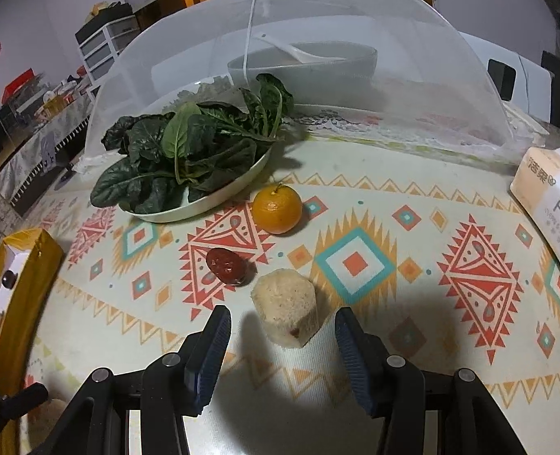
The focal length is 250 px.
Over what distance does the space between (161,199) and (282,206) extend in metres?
0.109

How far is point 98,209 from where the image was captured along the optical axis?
25.8 centimetres

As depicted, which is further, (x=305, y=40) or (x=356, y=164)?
(x=305, y=40)

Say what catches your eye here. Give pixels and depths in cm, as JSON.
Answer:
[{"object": "pale chunk", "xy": [285, 314], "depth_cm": 11.2}]

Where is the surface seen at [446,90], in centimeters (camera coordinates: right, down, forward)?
(16.5, -14.1, 18.2)

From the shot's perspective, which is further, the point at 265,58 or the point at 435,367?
the point at 265,58

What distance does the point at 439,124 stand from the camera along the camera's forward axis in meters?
0.197

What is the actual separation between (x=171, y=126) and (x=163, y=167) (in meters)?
0.036

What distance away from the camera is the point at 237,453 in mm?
87

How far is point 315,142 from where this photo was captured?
0.247 m

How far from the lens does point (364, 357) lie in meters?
0.071

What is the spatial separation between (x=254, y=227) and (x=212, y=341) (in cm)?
10.8

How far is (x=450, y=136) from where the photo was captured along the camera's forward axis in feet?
0.631

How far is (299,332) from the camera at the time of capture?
0.113m

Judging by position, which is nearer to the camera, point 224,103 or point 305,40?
point 224,103

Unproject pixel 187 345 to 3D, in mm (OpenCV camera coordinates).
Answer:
(-36, 45, 85)

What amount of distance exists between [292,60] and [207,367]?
14.93 inches

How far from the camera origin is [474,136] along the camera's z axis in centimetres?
17.9
